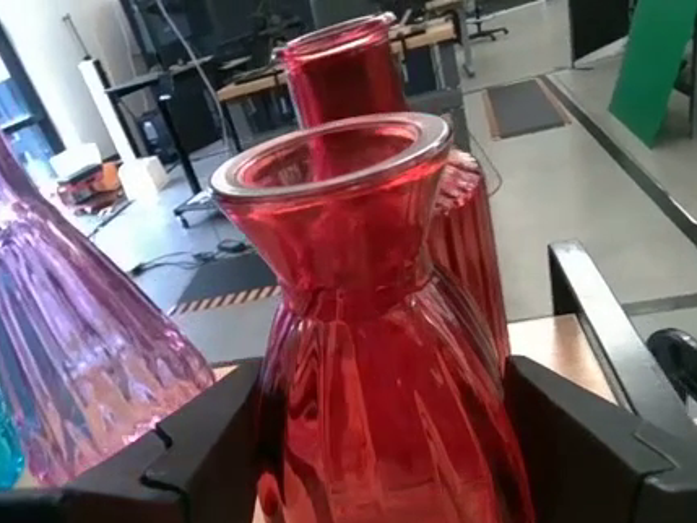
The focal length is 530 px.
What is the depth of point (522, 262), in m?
2.15
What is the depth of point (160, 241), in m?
3.15
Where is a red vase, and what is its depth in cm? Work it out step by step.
Location: (393, 492)
Edges: (262, 383), (485, 343)
Span in pixels = √((485 − 262)² + (383 − 343)²) = 227 px
Real span ≈ 3.7 cm
Depth = focal length × real span ÷ span in pixels = 530 × 3.7 ÷ 227 = 8.6 cm
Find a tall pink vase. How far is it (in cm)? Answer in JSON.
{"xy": [101, 367], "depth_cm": 15.8}
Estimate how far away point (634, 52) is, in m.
3.00
